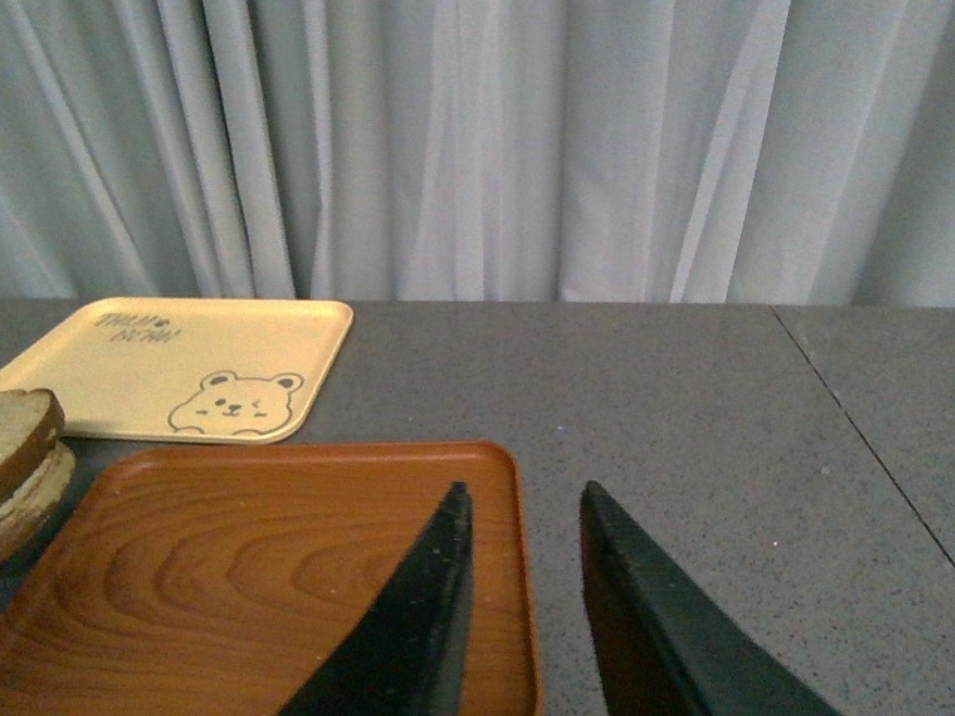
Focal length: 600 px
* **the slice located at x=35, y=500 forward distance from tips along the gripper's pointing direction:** 19.3 cm
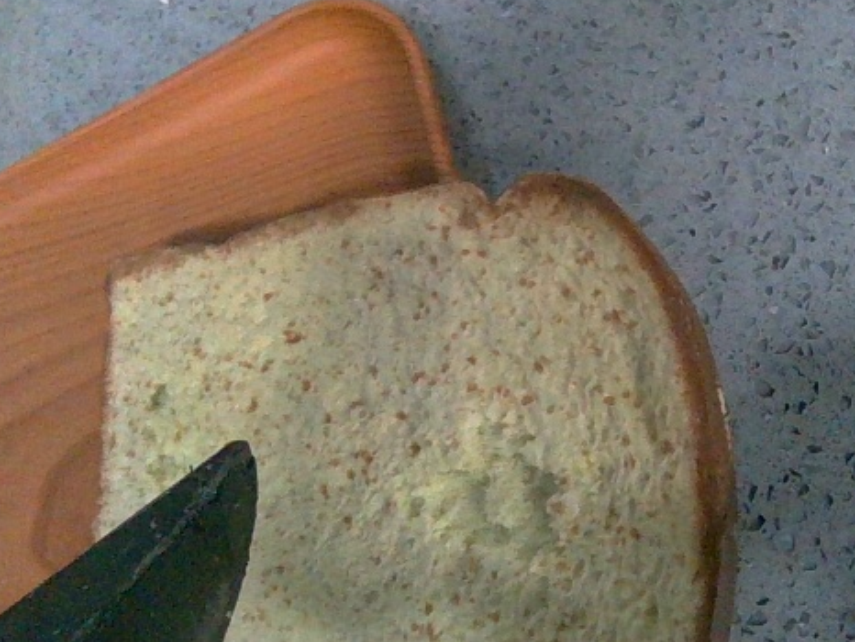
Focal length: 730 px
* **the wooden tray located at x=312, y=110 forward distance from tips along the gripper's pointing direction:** 11.6 cm
